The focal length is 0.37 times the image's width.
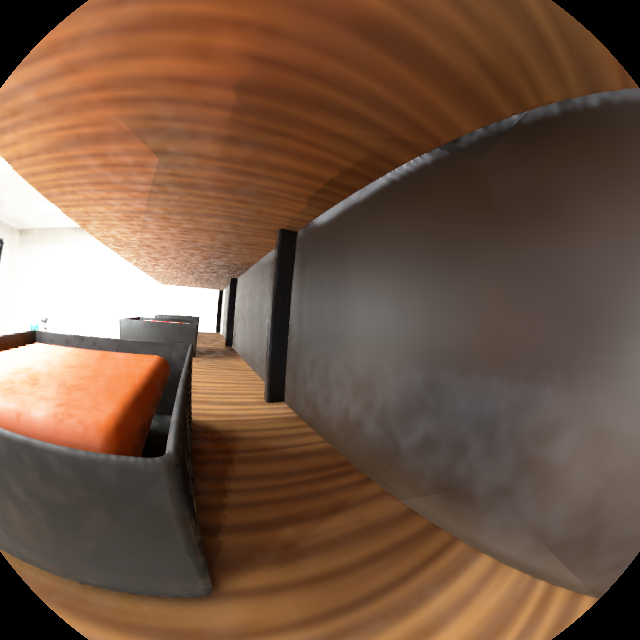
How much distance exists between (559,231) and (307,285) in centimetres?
71.3

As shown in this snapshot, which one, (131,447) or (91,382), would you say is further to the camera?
(91,382)

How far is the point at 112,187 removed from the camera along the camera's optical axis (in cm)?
39.7

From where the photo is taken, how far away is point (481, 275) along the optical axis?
0.29 metres

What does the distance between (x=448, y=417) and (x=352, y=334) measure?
11.79 inches

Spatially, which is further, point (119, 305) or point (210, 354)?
point (119, 305)

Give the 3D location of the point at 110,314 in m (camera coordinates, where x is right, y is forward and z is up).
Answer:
(-4.240, 3.506, 0.111)

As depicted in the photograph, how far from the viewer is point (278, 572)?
17.0 cm

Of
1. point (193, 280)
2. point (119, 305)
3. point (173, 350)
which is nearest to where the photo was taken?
point (173, 350)

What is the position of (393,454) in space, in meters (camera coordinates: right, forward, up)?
(0.145, 0.403, -0.265)

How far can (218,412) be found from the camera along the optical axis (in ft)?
2.15

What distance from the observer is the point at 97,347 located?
439 mm

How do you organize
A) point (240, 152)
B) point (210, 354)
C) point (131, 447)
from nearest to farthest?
1. point (131, 447)
2. point (240, 152)
3. point (210, 354)

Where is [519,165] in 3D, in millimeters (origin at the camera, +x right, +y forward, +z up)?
(290, 206, 225)

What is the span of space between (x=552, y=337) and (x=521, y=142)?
0.29m

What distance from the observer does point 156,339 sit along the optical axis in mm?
1252

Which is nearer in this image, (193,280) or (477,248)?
(477,248)

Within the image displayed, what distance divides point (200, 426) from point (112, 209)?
75.5cm

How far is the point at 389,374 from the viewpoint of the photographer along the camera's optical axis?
1.453 feet

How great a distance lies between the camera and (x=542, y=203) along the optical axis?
0.618 feet

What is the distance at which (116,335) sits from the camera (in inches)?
141.19

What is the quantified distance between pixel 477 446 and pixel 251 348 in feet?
4.61

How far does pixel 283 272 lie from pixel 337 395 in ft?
1.49
